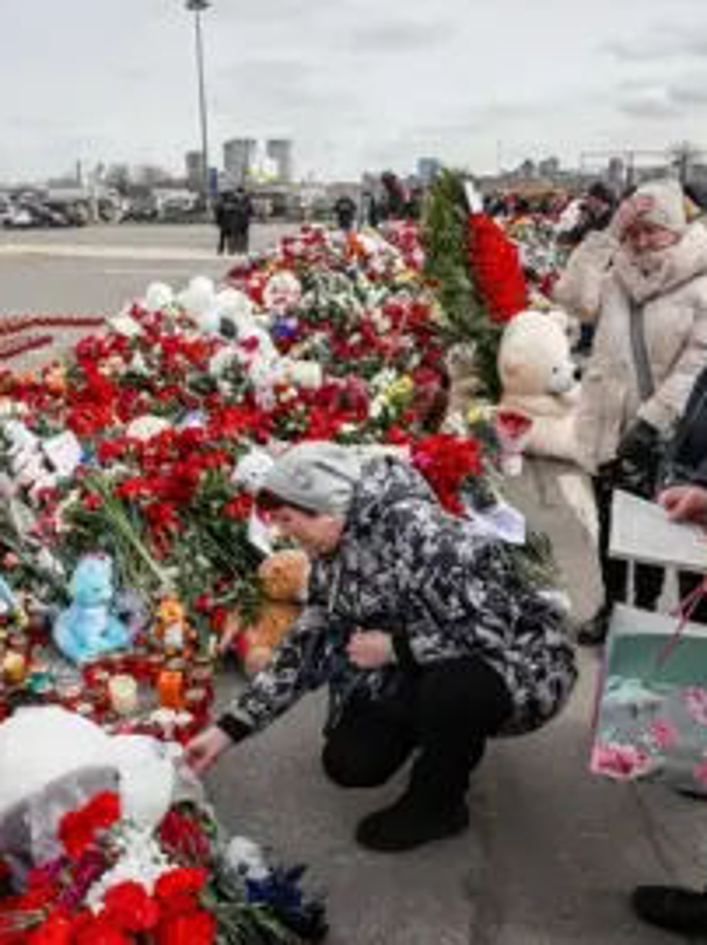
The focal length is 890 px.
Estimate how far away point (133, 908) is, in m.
1.42
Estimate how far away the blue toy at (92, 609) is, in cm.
318.8
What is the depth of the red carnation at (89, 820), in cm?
155.6
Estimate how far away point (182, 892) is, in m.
1.47
